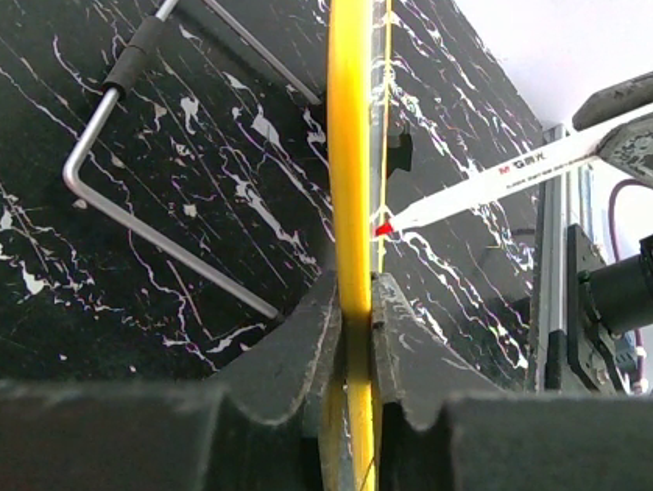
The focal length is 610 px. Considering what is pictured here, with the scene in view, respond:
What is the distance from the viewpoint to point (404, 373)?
0.09 meters

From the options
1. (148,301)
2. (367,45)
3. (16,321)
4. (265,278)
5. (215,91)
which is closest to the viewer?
(367,45)

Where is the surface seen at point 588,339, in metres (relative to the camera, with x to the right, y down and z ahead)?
(0.223, 0.079, 0.508)

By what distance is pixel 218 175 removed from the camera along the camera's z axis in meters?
0.28

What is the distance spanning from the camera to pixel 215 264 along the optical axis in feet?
0.86

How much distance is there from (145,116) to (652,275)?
434 mm

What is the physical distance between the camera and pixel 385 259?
0.35 m

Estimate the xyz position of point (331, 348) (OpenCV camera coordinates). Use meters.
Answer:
(0.001, 0.017, 0.102)

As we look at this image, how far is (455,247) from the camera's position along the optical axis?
0.43 metres

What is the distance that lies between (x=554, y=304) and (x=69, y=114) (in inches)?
15.96

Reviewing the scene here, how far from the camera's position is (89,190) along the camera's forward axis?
0.23 m

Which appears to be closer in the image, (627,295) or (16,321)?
(16,321)

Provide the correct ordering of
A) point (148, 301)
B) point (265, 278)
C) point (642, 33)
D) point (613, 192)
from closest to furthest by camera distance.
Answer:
point (148, 301), point (265, 278), point (642, 33), point (613, 192)

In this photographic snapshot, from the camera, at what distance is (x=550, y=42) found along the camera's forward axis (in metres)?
0.70

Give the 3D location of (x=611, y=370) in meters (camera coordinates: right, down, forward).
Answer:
(0.236, 0.103, 0.494)

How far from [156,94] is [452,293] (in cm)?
22.5

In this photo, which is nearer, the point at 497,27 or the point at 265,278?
the point at 265,278

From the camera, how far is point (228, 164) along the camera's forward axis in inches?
11.43

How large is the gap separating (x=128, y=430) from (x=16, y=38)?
0.24 m

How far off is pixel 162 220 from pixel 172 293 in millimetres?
31

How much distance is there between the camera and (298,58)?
373 mm

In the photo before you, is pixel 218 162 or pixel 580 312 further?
pixel 580 312

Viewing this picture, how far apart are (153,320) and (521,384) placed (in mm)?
283
